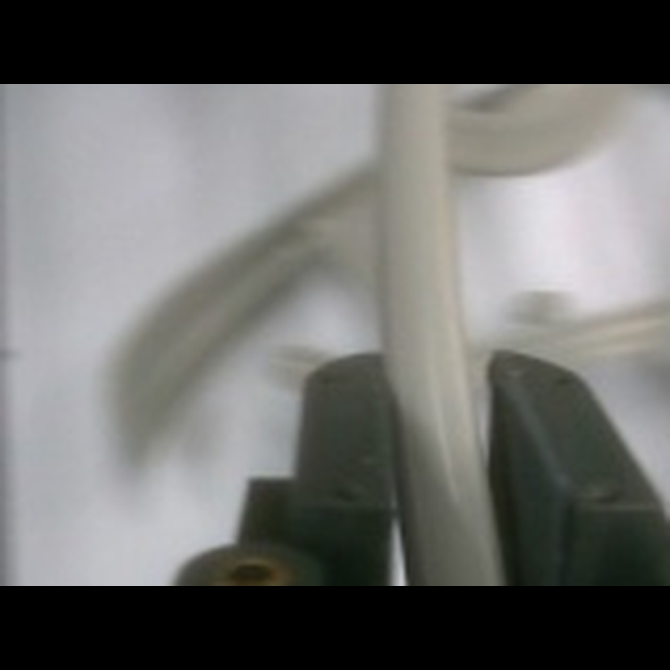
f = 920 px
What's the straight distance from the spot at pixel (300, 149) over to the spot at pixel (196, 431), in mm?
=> 85
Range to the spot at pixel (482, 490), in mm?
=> 87
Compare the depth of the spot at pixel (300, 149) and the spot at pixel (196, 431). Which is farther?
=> spot at pixel (300, 149)
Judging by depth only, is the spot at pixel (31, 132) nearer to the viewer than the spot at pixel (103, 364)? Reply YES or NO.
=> NO
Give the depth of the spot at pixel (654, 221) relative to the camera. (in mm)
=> 227
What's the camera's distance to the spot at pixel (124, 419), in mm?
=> 212
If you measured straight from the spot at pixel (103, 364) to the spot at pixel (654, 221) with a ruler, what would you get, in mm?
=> 143
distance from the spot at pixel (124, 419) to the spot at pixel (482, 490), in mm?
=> 140
